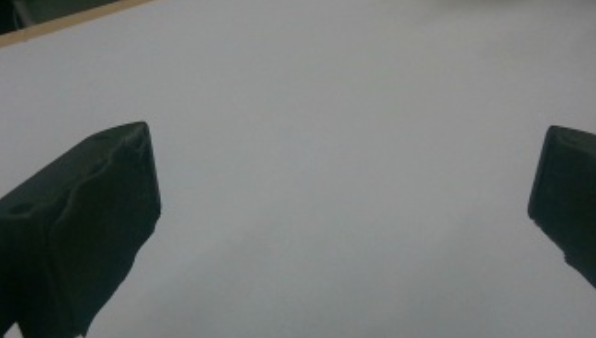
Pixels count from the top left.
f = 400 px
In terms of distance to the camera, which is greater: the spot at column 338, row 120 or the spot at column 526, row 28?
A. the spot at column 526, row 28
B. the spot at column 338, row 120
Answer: A
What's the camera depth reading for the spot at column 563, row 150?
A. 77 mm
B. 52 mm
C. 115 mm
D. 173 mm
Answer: A
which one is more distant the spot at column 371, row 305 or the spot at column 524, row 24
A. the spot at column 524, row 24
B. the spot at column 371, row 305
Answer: A
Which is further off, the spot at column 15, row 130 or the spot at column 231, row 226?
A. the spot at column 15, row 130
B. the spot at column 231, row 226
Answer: A
